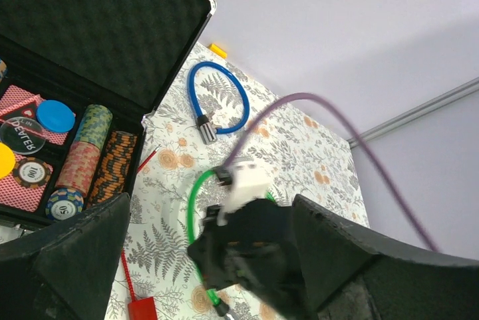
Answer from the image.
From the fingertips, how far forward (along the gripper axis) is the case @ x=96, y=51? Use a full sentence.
Along the gripper's pointing direction, the case @ x=96, y=51 lies ahead of the fingertips by 30.6 centimetres.
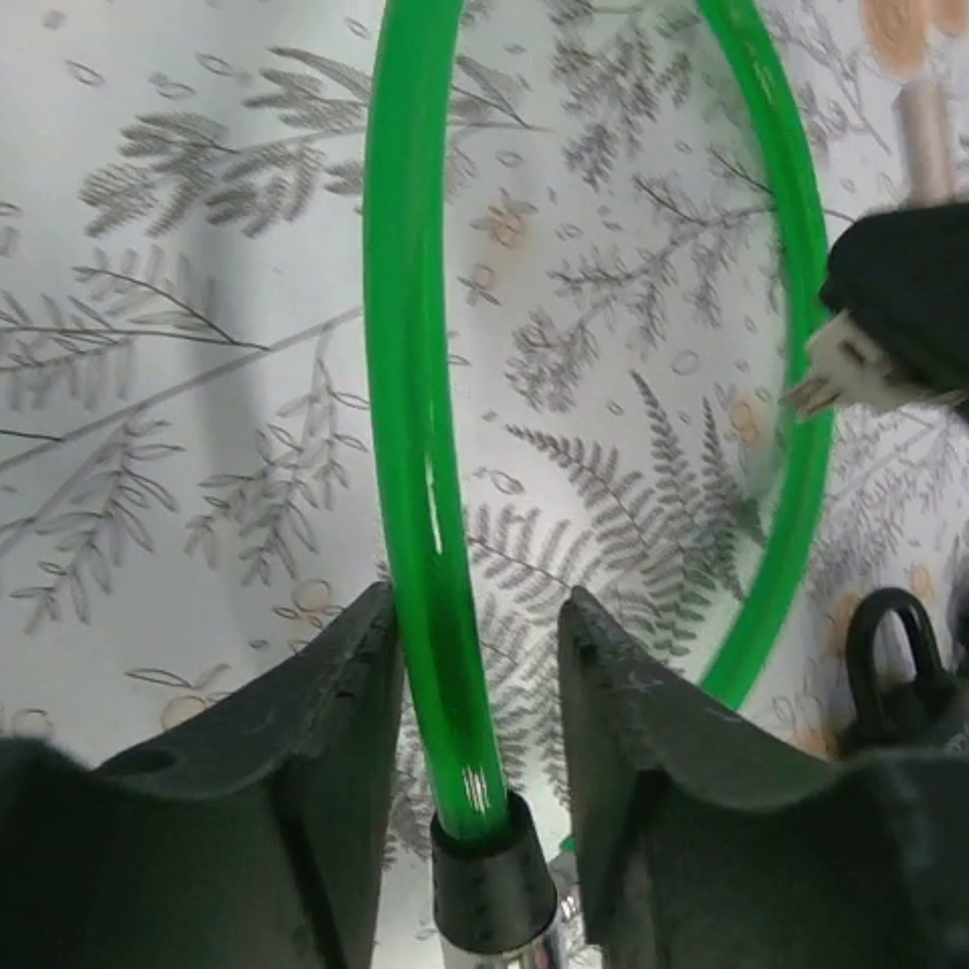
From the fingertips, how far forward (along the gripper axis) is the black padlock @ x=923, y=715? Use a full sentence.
Along the gripper's pointing direction, the black padlock @ x=923, y=715 lies ahead of the fingertips by 4.0 centimetres.
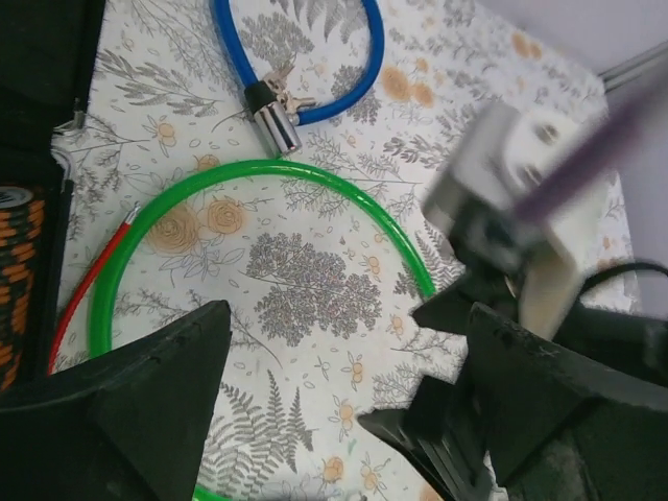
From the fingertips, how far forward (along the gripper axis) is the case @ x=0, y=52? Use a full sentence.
Along the gripper's pointing direction, the case @ x=0, y=52 lies ahead of the fingertips by 13.6 centimetres.
